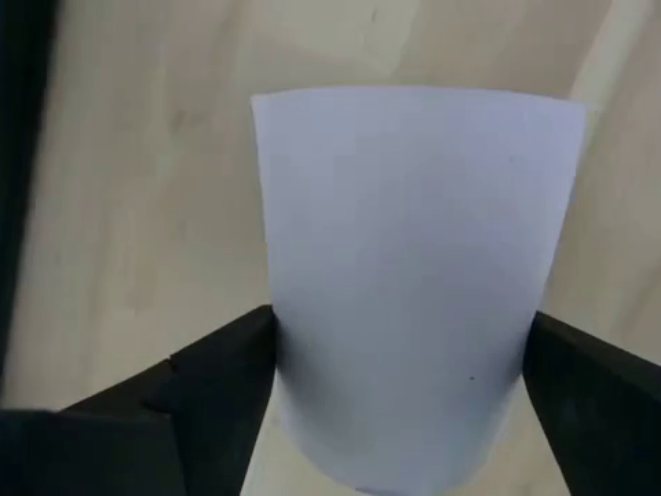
which one closer to camera, the surface at (227, 422) or the surface at (123, 473)?
=> The surface at (123, 473).
Compute the depth of the surface at (92, 343) in camera coordinates.
=> 6.5 inches.
Is the surface at (336, 91) more distant from the camera than 6 inches? Yes or no?
=> No.
What's the depth of the surface at (282, 431) in this frame?
=> 6.3 inches.
Report the depth value at the surface at (75, 302).
=> 6.4 inches.
Depth reading at the surface at (446, 332)?
=> 3.2 inches.
Measure how far the surface at (446, 332) and the surface at (92, 343) are from each other.
=> 5.4 inches.
